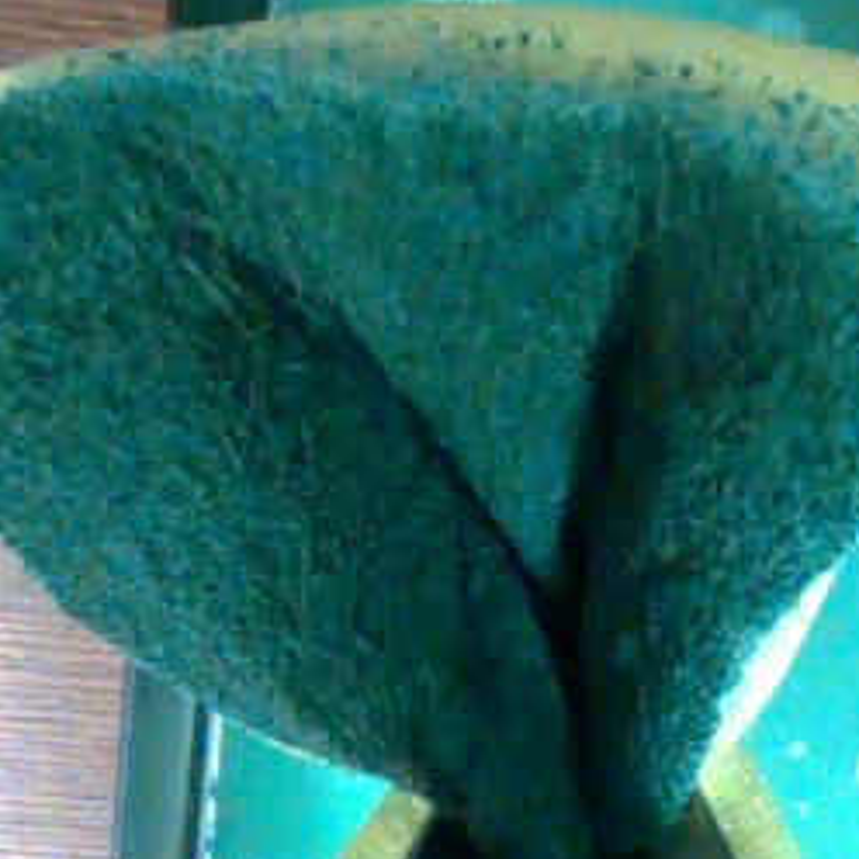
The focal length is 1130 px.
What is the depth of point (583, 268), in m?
0.066
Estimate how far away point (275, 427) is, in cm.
6.8
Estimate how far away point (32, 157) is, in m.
0.064
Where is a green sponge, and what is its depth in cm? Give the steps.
Position in the image: (458, 323)
Opposite edges: (135, 654), (689, 25)
Span in pixels = sqrt((689 - 135)^2 + (654 - 25)^2) = 838 px
Real span: about 5.3 cm
Distance = focal length * real span / span in pixels = 1130 * 5.3 / 838 = 7.1 cm
